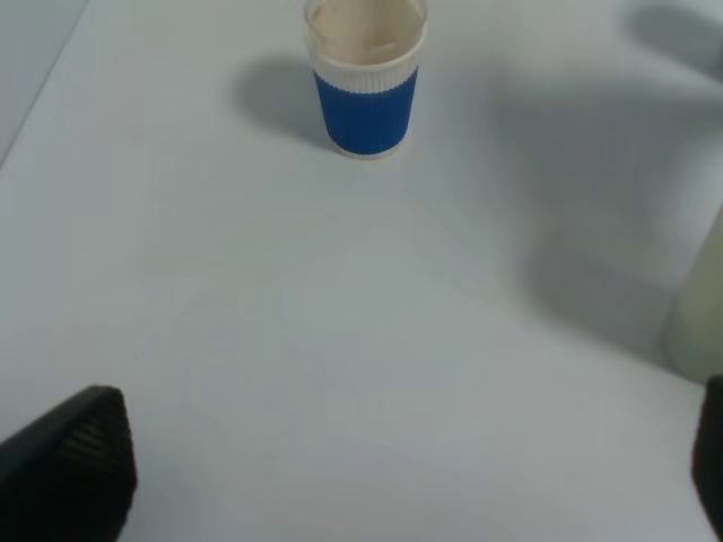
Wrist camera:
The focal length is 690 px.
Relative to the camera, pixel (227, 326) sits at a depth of 37.1 cm.
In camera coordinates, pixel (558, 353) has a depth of 35.9 cm.
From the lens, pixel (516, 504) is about 30.9 cm away.
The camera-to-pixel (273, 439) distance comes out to 32.9 cm.
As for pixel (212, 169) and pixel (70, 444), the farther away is pixel (212, 169).
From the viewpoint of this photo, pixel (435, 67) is 51.6 cm away.
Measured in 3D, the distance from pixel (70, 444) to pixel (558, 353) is 30.0 cm.
